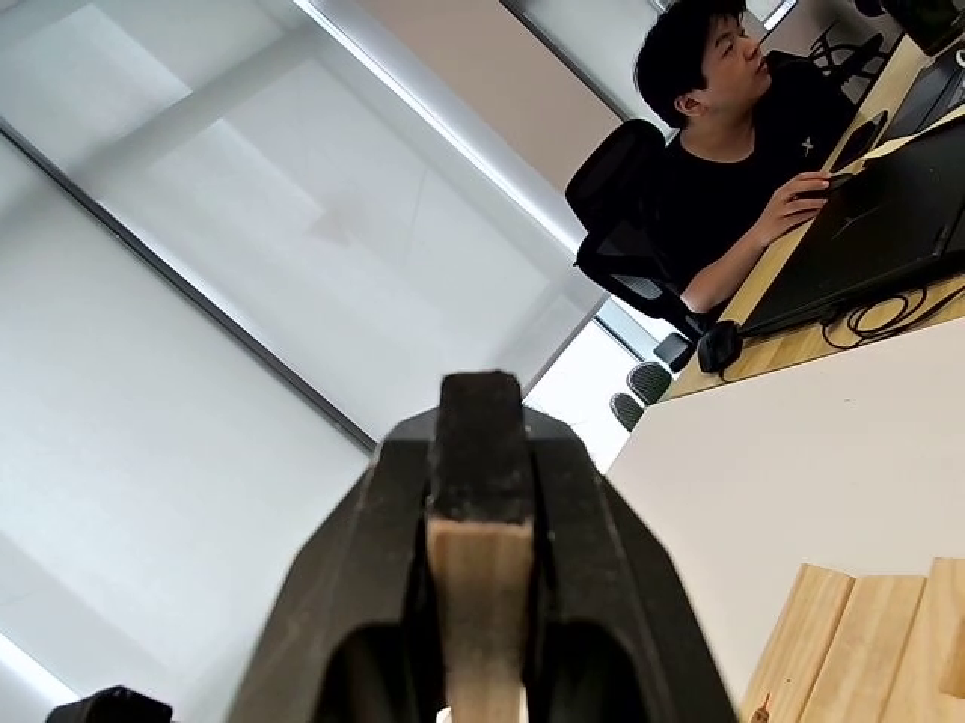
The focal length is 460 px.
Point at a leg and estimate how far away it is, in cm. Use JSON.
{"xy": [480, 601], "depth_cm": 6.6}
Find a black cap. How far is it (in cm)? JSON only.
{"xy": [480, 437], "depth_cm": 7.5}
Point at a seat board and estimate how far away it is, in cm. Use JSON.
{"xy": [860, 633], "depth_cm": 24.2}
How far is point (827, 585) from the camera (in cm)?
27.3
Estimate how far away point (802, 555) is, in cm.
32.6
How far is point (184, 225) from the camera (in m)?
1.545
